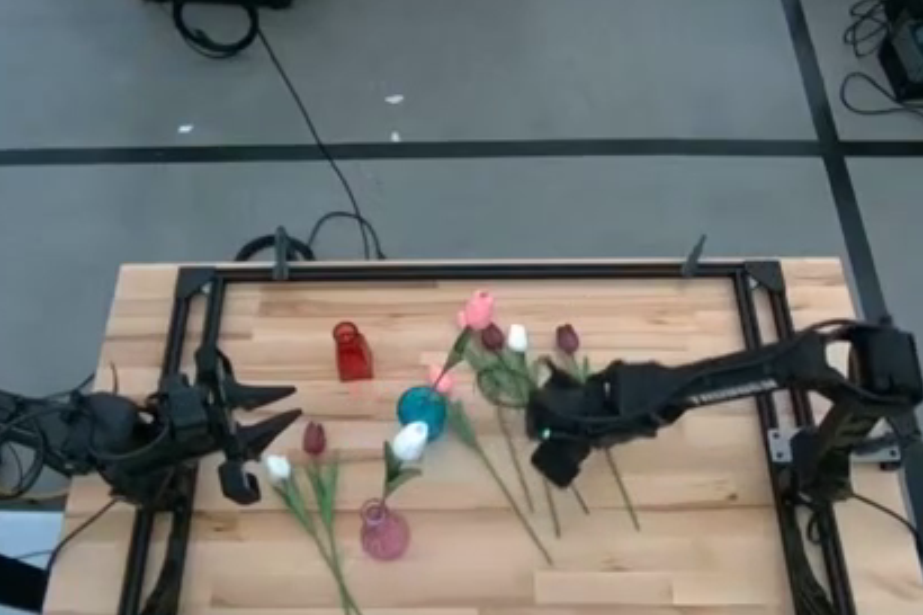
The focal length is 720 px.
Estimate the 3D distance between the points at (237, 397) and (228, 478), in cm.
10.1
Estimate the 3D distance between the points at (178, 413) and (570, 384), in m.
0.47
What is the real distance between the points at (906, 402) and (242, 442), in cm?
67.2
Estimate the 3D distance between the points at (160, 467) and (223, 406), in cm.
9.5
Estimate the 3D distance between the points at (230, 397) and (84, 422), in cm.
15.3
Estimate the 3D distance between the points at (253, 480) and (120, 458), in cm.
14.1
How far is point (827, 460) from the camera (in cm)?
88.3
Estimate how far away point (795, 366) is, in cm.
68.5
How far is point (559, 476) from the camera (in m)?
0.94
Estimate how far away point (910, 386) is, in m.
0.67
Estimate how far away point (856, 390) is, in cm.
67.3
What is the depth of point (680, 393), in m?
0.76
